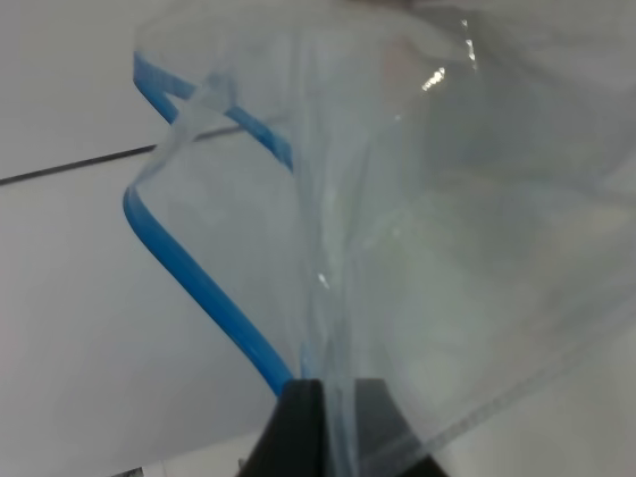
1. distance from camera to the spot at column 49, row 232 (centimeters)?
42.9 cm.
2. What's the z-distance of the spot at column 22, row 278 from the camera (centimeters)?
43.0 cm.
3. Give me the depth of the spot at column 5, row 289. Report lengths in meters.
0.429 m.
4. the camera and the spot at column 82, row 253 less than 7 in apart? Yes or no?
No.
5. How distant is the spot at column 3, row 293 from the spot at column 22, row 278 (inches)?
0.6 in.
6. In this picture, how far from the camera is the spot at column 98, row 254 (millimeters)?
430 mm.
